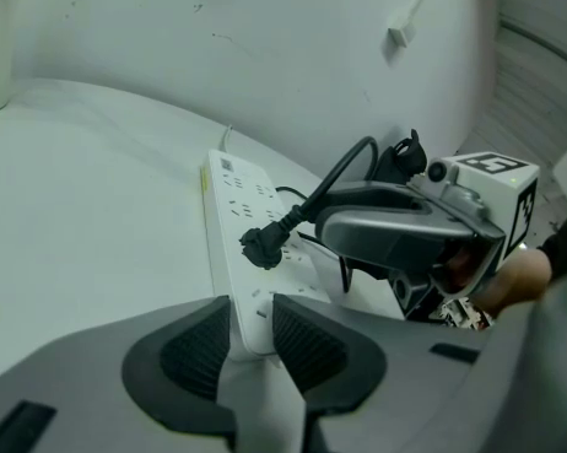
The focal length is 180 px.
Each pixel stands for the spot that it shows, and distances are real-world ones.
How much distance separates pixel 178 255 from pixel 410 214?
0.546 ft

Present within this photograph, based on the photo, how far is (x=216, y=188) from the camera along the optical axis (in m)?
0.169

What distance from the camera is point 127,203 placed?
124mm

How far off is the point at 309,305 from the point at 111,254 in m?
0.136

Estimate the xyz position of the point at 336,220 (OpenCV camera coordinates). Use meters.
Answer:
(0.030, -0.003, 0.105)

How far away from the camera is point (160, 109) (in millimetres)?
246

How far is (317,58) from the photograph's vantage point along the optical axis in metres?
0.368

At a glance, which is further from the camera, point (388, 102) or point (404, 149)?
point (404, 149)

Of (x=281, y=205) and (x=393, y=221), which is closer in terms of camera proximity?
(x=393, y=221)

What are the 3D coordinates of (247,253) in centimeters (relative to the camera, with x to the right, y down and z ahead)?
(-2.8, 2.1, 14.2)

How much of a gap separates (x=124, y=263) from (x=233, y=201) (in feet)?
0.354

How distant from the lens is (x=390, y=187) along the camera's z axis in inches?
6.03

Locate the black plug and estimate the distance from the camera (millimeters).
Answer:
(262, 248), 143 millimeters

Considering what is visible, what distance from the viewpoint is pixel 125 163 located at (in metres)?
0.142

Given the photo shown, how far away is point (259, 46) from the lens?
29.1 centimetres

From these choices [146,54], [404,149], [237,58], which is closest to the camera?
[146,54]

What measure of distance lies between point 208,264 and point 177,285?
3.2cm

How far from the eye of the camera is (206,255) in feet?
0.491
